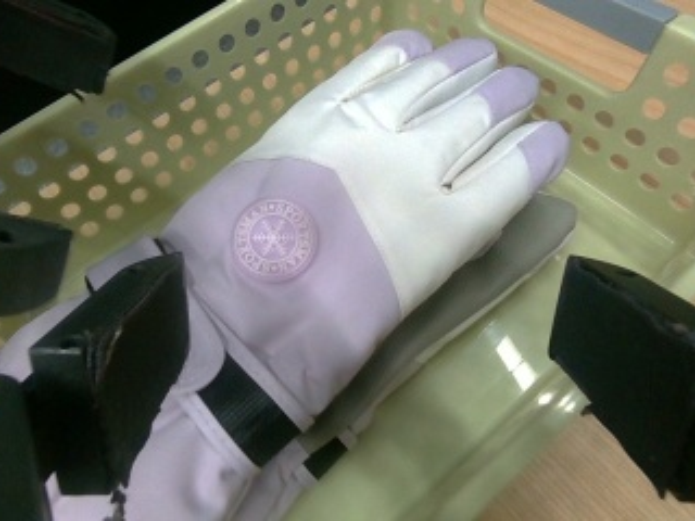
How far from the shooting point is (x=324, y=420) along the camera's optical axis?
0.170 metres

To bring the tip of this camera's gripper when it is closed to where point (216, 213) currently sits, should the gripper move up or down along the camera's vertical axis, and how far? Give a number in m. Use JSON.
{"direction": "up", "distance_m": 0.024}

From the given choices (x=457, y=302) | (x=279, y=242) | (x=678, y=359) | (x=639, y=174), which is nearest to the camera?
(x=678, y=359)

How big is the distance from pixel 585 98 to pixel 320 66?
13.6 centimetres

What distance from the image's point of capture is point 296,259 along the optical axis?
6.40 inches

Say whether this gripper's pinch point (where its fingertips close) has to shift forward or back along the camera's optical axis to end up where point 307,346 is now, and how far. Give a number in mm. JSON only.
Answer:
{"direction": "forward", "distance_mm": 38}

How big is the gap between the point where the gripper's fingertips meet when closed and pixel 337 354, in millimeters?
43

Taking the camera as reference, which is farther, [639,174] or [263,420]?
[639,174]

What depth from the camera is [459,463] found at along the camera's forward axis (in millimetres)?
184

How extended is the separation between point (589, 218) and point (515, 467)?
15.9 cm

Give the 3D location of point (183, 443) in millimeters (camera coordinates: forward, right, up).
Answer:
(134, -48, -53)

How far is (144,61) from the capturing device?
19.7 cm

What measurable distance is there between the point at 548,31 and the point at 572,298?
0.273 m

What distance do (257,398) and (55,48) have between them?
0.128m

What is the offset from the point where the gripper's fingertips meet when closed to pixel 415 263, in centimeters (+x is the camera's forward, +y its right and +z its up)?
(4.4, 1.9, 0.5)

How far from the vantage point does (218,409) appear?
0.447 ft

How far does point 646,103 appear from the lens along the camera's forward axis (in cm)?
19.6

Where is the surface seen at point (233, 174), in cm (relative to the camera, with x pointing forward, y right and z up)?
(18.1, -4.4, 3.3)

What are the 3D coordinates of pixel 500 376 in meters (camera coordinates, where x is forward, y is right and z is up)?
(0.199, 0.063, -0.048)

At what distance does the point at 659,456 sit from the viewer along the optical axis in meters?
0.070

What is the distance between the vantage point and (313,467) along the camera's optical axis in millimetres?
169

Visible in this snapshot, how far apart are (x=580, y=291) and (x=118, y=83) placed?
19.5cm

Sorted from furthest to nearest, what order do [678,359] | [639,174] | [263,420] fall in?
[639,174], [263,420], [678,359]

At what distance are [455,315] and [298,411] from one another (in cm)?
7.9

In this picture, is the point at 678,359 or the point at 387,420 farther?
the point at 387,420

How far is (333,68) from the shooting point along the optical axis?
0.273 meters

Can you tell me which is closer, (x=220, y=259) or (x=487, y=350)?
(x=220, y=259)
